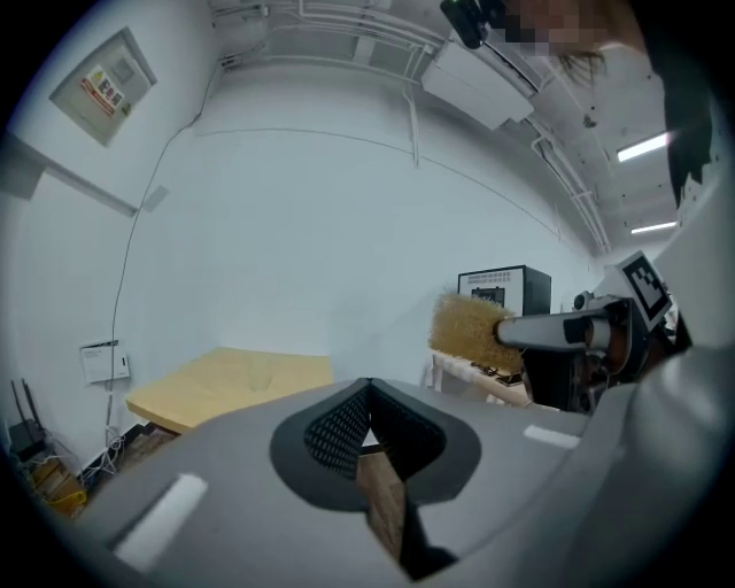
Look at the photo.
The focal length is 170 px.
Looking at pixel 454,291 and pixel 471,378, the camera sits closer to pixel 471,378.
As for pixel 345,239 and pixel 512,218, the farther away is pixel 512,218.
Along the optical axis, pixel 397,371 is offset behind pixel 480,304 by 81 cm.
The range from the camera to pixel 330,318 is 89 cm.
